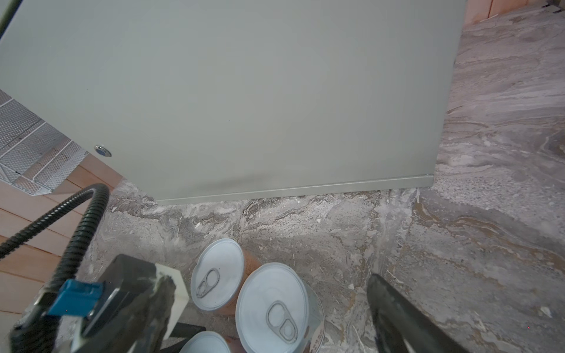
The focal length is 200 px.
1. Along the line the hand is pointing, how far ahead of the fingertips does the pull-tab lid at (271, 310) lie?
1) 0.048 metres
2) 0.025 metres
1)
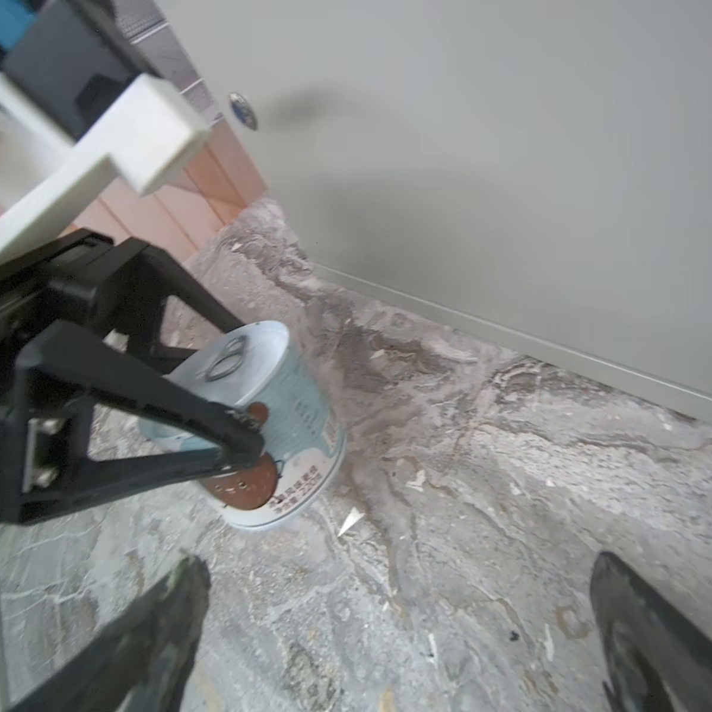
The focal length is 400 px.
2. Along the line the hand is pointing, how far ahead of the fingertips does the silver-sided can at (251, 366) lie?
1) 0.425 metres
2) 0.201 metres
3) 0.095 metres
3)
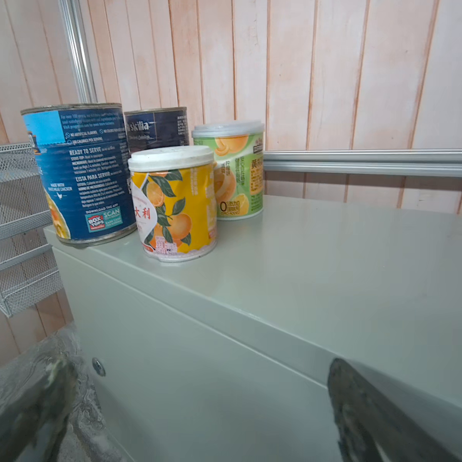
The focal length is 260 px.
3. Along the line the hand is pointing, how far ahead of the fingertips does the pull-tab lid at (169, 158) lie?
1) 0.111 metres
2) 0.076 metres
1)
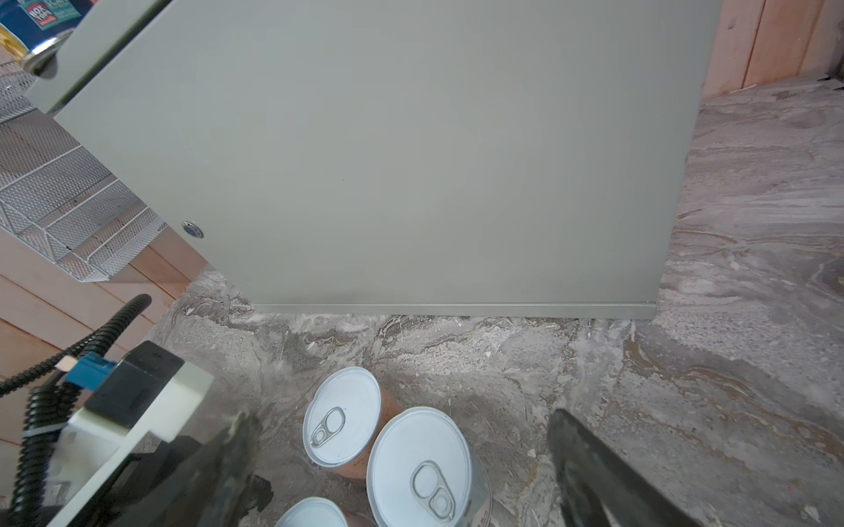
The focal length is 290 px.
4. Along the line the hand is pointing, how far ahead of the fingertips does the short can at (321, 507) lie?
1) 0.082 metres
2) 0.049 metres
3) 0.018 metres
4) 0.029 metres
2)
